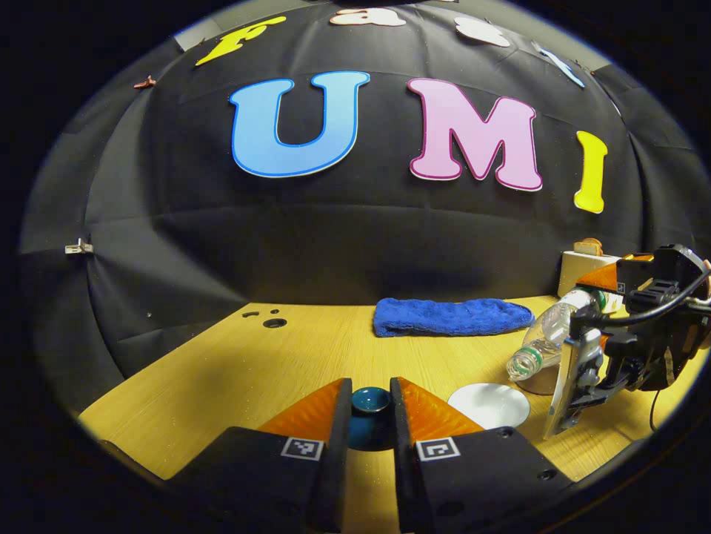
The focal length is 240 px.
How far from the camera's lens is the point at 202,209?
477 millimetres

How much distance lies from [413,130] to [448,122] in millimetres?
84

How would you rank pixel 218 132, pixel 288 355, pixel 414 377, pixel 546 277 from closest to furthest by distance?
pixel 414 377 < pixel 288 355 < pixel 218 132 < pixel 546 277

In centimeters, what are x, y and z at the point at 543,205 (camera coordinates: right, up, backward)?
(45.9, 17.9, -43.8)

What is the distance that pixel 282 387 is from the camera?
265mm

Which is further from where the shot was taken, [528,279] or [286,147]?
[528,279]

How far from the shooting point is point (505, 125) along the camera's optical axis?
376mm

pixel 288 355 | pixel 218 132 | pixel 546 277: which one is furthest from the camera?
pixel 546 277

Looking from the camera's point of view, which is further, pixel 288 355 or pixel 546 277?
pixel 546 277

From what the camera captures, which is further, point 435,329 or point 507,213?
point 507,213

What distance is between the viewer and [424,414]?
0.085 m

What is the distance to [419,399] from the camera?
0.102m

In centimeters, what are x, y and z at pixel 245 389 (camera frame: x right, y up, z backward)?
(-14.6, -17.8, -24.9)

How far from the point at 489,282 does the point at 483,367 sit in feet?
1.049

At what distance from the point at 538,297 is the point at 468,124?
0.569 m

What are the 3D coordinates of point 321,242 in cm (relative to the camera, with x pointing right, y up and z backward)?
(-7.6, 6.0, -51.9)

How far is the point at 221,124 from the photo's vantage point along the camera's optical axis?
1.284 feet

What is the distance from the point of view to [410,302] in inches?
21.48

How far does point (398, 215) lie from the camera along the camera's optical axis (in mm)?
483

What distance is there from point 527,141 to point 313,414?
0.665 metres

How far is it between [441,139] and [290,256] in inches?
17.46

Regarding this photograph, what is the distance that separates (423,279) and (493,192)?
285 millimetres

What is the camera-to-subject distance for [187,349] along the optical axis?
0.331m
